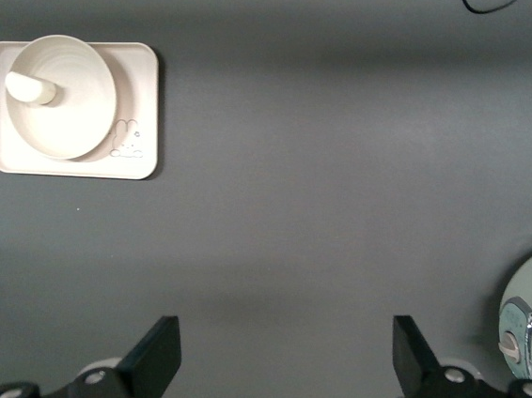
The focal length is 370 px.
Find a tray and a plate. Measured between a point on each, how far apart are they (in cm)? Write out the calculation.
Tray: at (126, 156), depth ≈ 61.1 cm
Plate: at (66, 128), depth ≈ 61.6 cm
Gap across the image ≈ 11.7 cm
Depth gap = 61.6 - 61.1 = 0.5 cm
Distance = √(gap across the image² + depth gap²) = √(11.7² + 0.5²) = 11.7 cm
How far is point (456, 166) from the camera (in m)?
0.555
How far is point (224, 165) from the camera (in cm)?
59.8
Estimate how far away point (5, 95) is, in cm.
59.7
